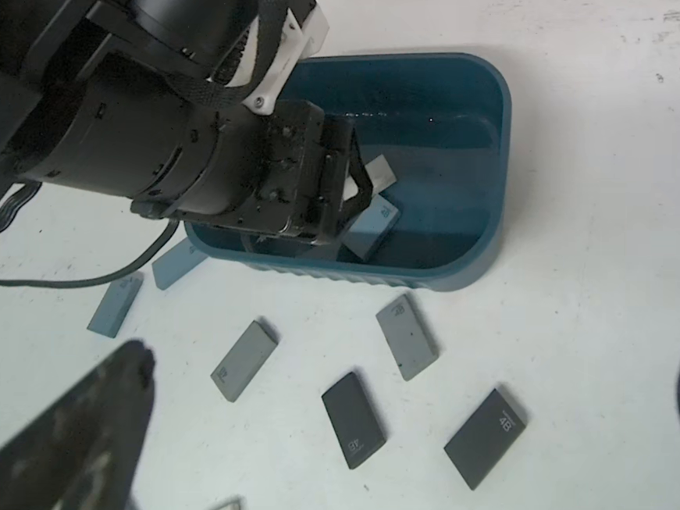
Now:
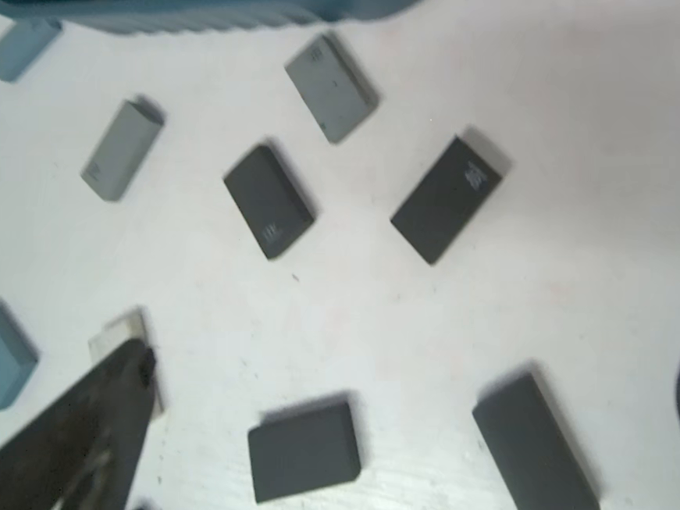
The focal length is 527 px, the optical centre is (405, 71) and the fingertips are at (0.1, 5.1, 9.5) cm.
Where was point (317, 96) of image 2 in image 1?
[397, 341]
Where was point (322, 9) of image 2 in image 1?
[408, 281]
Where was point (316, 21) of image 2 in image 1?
[402, 285]
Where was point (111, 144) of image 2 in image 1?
[238, 354]
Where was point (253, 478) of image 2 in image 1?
out of view
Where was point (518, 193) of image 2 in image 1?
[536, 440]
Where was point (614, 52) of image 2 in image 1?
[604, 342]
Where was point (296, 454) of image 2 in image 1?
out of view
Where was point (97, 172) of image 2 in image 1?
[224, 375]
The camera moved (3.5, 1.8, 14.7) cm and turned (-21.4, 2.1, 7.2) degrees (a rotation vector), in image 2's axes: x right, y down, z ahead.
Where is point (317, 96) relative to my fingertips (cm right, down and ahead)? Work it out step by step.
Same point in image 1: (397, 341)
Lens distortion: small
With the camera's turn undone = (397, 341) rotated by (21.4, -2.1, -7.2) degrees = (398, 124)
Shift in x = 398 − 317 = 81 px
Pixels from centre = 398 − 405 = -7 px
Depth = (focal length × move right − pixels from centre × move ahead) ÷ shift = (527 × 3.5 − (-7) × 14.7) ÷ 81 = (1844.5 − (-102.9)) ÷ 81 = 1947.4 ÷ 81 = 24.0 cm
Right of the camera = (x − centre x) × depth ÷ focal length = (317 − 405) × 24.0 ÷ 527 = -4.0 cm
Down from the camera = (y − centre y) × depth ÷ focal length = (96 − 71) × 24.0 ÷ 527 = 1.1 cm
From the fingertips = (right, down, depth) − fingertips = (-4.0, 1.1, 24.0) − (0.1, 5.1, 9.5) = (-4.1, -4.0, 14.5) cm
Between the fingers? no
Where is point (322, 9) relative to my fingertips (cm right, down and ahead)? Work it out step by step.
Same point in image 1: (408, 281)
Lens distortion: small
With the camera's turn undone = (408, 281) rotated by (21.4, -2.1, -7.2) degrees = (402, 74)
Shift in x = 402 − 322 = 80 px
Pixels from centre = 402 − 405 = -3 px
Depth = (focal length × move right − pixels from centre × move ahead) ÷ shift = (527 × 3.5 − (-3) × 14.7) ÷ 80 = (1844.5 − (-44.1)) ÷ 80 = 1888.6 ÷ 80 = 23.6 cm
Right of the camera ≈ -3.7 cm
Down from the camera ≈ -2.6 cm
From the fingertips = (right, down, depth) − fingertips = (-3.7, -2.6, 23.6) − (0.1, 5.1, 9.5) = (-3.8, -7.7, 14.1) cm
Between the fingers? no
